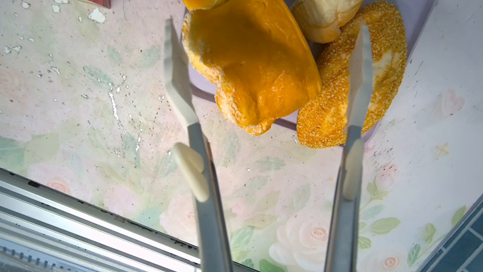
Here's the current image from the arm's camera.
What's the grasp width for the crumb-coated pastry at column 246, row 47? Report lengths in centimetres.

8.0 centimetres

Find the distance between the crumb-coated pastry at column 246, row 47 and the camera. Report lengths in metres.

0.176 metres

